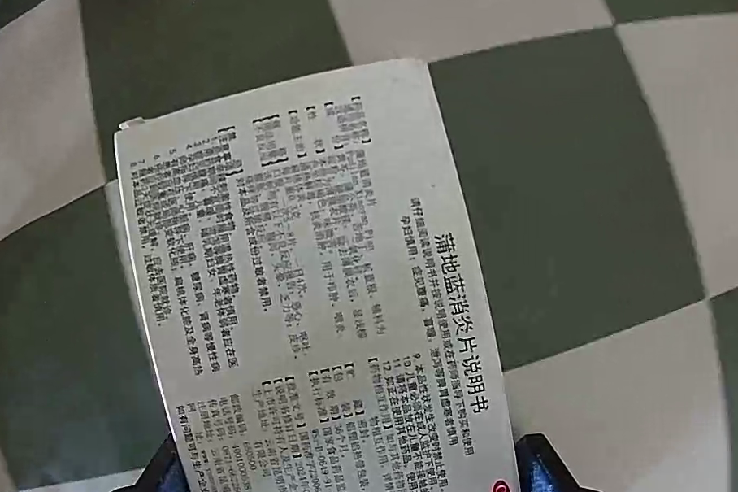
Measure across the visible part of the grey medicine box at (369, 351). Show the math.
Actual size ≈ 7.9 cm
Opposite edges: (163, 400), (492, 323)
Apparent size = √((492 − 163)² + (400 − 323)²) = 338 px
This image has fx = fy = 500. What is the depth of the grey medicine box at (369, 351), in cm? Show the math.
Depth = focal length × actual size / apparent size = 500 × 7.9 / 338 = 11.7 cm
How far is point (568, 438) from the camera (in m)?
0.126
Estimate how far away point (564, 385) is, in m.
0.125
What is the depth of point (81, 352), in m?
0.137
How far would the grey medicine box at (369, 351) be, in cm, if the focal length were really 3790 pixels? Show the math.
Depth = focal length × actual size / apparent size = 3790 × 7.9 / 338 = 88.6 cm
